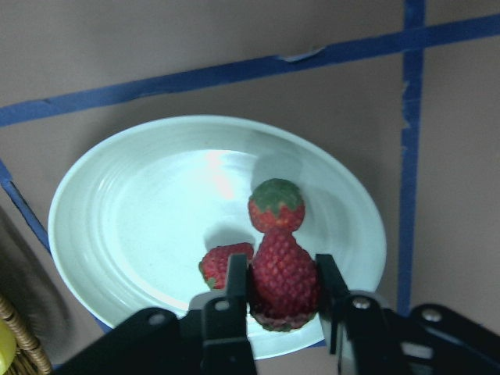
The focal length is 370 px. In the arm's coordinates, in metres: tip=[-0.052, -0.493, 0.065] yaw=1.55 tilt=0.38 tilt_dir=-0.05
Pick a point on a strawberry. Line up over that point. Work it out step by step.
Strawberry: at (275, 202)
Spot straight below the gripper: (282, 274)
Gap right in the image ~ -0.002 m
Gap up in the image ~ 0.009 m
Image right, in the arm's axes = (cos(yaw), sin(yaw)) = (cos(1.55), sin(1.55)) = (0.021, 1.000)
Image up, in the arm's axes = (-sin(yaw), cos(yaw)) = (-1.000, 0.021)
Move = gap right * image right + gap up * image up = -0.002 * (0.021, 1.000) + 0.009 * (-1.000, 0.021) = (-0.009, -0.002) m
Target = tip + move = (-0.052, -0.493) + (-0.009, -0.002) = (-0.061, -0.495) m
Distance to move = sqrt((-0.009)**2 + (-0.002)**2) = 0.009 m
Lined up before the move (within 0.02 m)? 0.009 < 0.02, so yes
